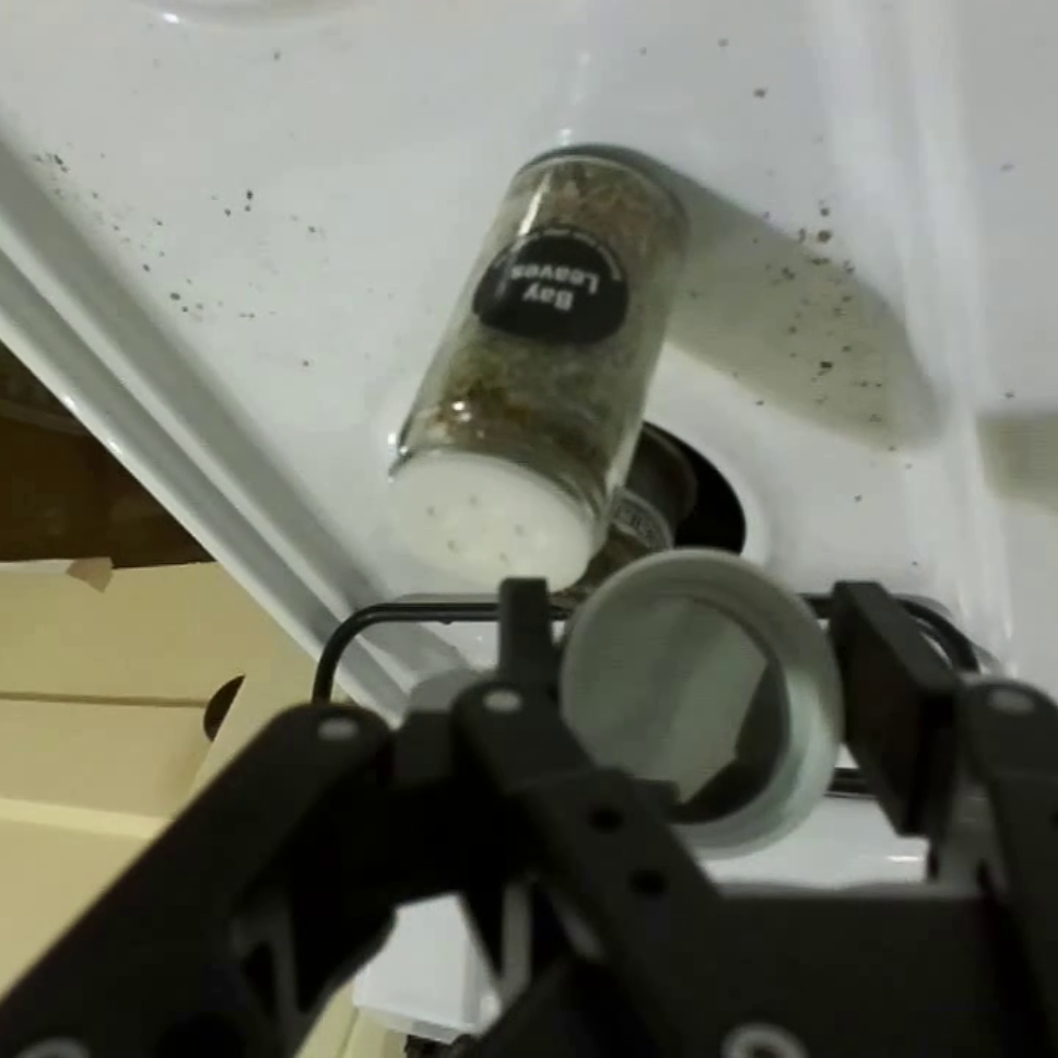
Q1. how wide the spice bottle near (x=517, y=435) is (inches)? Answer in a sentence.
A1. Edge to edge, the spice bottle near (x=517, y=435) spans 1.5 in.

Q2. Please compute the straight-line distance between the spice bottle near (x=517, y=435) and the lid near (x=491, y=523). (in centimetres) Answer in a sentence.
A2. The vector from the spice bottle near (x=517, y=435) to the lid near (x=491, y=523) has a length of 1.8 cm.

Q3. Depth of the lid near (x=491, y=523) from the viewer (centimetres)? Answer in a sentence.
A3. The camera is separated from the lid near (x=491, y=523) by 18.9 cm.

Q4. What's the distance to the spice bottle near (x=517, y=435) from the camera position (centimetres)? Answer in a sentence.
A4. Looking through the camera, the spice bottle near (x=517, y=435) is about 17.9 cm away.

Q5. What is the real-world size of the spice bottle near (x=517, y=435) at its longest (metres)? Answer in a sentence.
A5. The real-world length of the spice bottle near (x=517, y=435) comes to approximately 0.092 m.

